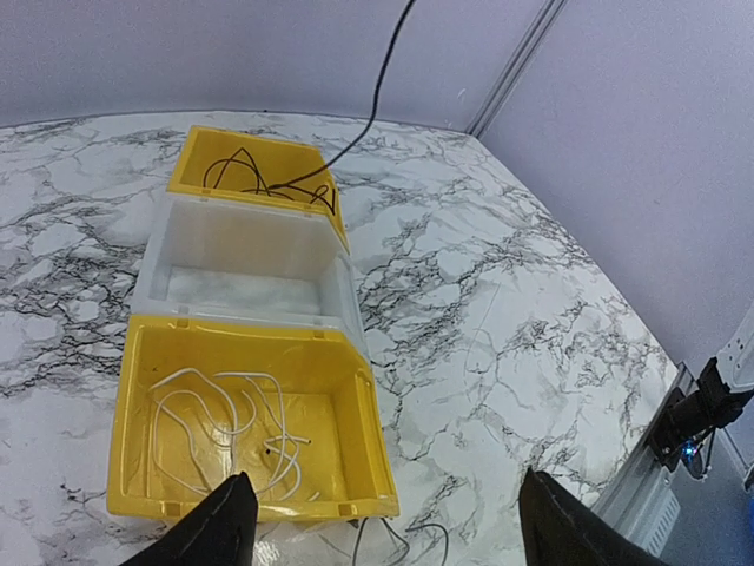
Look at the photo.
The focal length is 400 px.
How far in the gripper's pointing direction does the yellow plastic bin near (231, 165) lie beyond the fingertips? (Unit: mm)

The yellow plastic bin near (231, 165) is 336 mm ahead.

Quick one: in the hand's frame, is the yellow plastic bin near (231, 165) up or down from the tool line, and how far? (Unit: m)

For the arm to point straight at the yellow plastic bin near (231, 165), its up/down shift in the gripper frame is 0.047 m up.

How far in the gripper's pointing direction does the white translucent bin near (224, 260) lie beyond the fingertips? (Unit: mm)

The white translucent bin near (224, 260) is 249 mm ahead.

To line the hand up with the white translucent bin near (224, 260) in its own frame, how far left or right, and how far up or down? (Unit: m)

Aligning the claw with the white translucent bin near (224, 260) in the gripper's frame takes 0.142 m left and 0.026 m down.

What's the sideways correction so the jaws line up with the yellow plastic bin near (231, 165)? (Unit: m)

0.161 m left.

